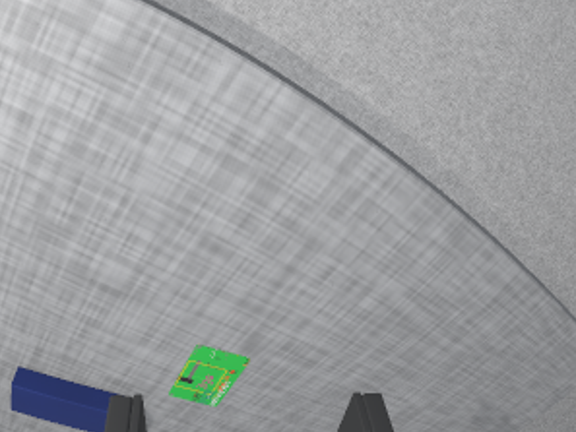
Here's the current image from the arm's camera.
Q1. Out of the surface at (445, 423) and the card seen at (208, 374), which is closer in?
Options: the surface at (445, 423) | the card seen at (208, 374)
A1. the card seen at (208, 374)

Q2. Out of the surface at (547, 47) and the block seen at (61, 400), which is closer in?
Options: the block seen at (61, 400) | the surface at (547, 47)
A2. the block seen at (61, 400)

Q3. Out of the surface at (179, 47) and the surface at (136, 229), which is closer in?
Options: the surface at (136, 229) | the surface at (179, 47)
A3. the surface at (179, 47)

